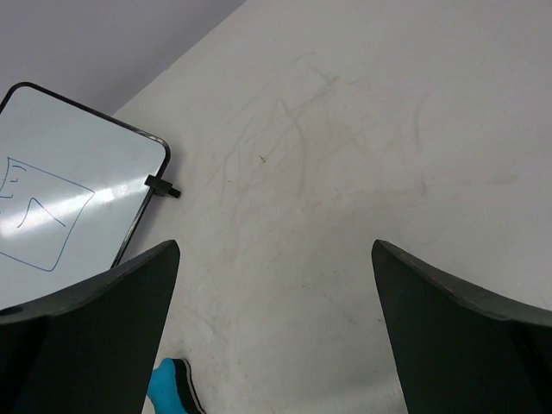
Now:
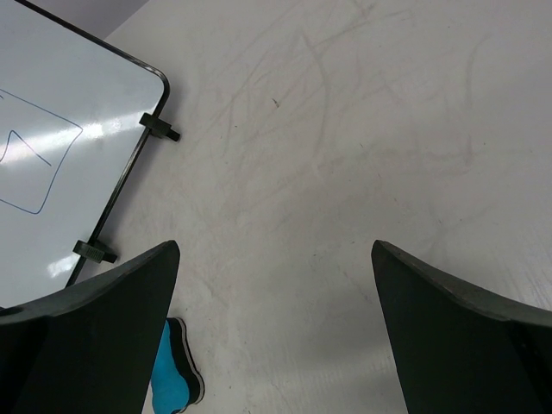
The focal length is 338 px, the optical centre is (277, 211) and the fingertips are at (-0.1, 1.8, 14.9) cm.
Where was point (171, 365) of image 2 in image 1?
[177, 403]
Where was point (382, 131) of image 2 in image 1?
[352, 175]
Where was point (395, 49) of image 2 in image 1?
[357, 109]
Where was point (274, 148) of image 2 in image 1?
[263, 197]
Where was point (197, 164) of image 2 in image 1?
[197, 216]
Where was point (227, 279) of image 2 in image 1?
[227, 317]
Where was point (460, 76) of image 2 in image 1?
[409, 127]
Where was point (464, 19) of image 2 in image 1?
[408, 83]
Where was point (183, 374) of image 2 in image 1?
[188, 411]
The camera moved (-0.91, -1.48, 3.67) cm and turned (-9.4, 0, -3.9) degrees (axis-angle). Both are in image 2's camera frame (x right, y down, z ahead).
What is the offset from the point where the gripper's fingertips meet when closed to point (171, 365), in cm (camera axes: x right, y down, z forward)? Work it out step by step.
Same point in image 1: (177, 403)
Lens distortion: small
Without the rotation = (177, 403) rotated by (9.4, 0, 3.9) degrees = (174, 329)
Parallax in y = 329 - 365 = -36 px
Pixels from centre = 329 - 211 = 118 px
Depth = (focal length * move down - pixels from centre * move ahead) / parallax = (338 * (-1.48) - 118 * 3.67) / (-36) = (-500.24 - 433.06) / (-36) = -933.3 / (-36) = 25.9 cm
Right of the camera = (x - centre x) * depth / focal length = (171 - 277) * 25.9 / 338 = -8.1 cm
Down from the camera = (y - centre y) * depth / focal length = (365 - 211) * 25.9 / 338 = 11.8 cm
From the fingertips = (right, down, depth) - fingertips = (-8.1, 11.8, 25.9) - (-0.1, 1.8, 14.9) = (-8.0, 10.0, 11.0) cm
Between the fingers? no
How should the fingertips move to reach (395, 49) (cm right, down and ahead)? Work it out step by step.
Same point in image 1: (357, 109)
Lens distortion: small
Without the rotation = (357, 109) rotated by (9.4, 0, 3.9) degrees = (371, 51)
Parallax in x = 371 - 395 = -24 px
Pixels from centre = 371 - 277 = 94 px
Depth = (focal length * move right - pixels from centre * move ahead) / parallax = (338 * (-0.91) - 94 * 3.67) / (-24) = (-307.58 - 344.98) / (-24) = -652.56 / (-24) = 27.2 cm
Right of the camera ~ 9.6 cm
Down from the camera ~ -13.2 cm
From the fingertips = (right, down, depth) - fingertips = (9.6, -13.2, 27.2) - (-0.1, 1.8, 14.9) = (9.7, -15.0, 12.3) cm
Between the fingers? no
